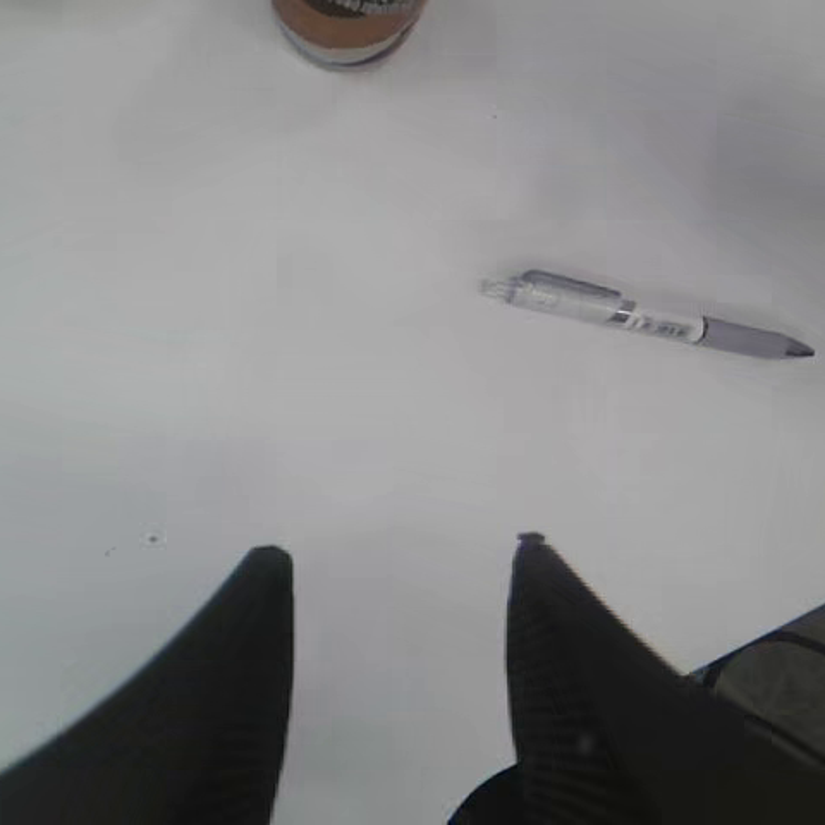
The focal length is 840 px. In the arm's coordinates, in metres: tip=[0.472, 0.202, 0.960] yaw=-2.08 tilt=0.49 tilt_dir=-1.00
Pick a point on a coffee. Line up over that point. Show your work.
Coffee: at (339, 33)
Going straight down, the gripper lands at: (264, 503)
Gap right in the picture ≈ 0.020 m
Gap up in the picture ≈ 0.165 m
Picture right, in the arm's axes = (cos(yaw), sin(yaw)) = (cos(-2.08), sin(-2.08)) = (-0.487, -0.873)
Picture up, in the arm's axes = (-sin(yaw), cos(yaw)) = (0.873, -0.487)
Move = gap right × picture right + gap up × picture up = 0.020 × (-0.487, -0.873) + 0.165 × (0.873, -0.487) = (0.134, -0.098) m
Target = tip + move = (0.472, 0.202) + (0.134, -0.098) = (0.606, 0.104) m
Distance to move = √(0.134² + (-0.098)²) = 0.166 m
Lined up before moving (within 0.02 m)? 0.166 ≥ 0.02, so no
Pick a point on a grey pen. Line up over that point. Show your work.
Grey pen: at (537, 291)
Going straight down, the gripper lands at: (264, 503)
Gap right in the picture ≈ 0.103 m
Gap up in the picture ≈ 0.082 m
Picture right, in the arm's axes = (cos(yaw), sin(yaw)) = (cos(-2.08), sin(-2.08)) = (-0.487, -0.873)
Picture up, in the arm's axes = (-sin(yaw), cos(yaw)) = (0.873, -0.487)
Move = gap right × picture right + gap up × picture up = 0.103 × (-0.487, -0.873) + 0.082 × (0.873, -0.487) = (0.021, -0.130) m
Target = tip + move = (0.472, 0.202) + (0.021, -0.130) = (0.493, 0.072) m
Distance to move = √(0.021² + (-0.130)²) = 0.132 m
Lined up before moving (within 0.02 m)? 0.132 ≥ 0.02, so no
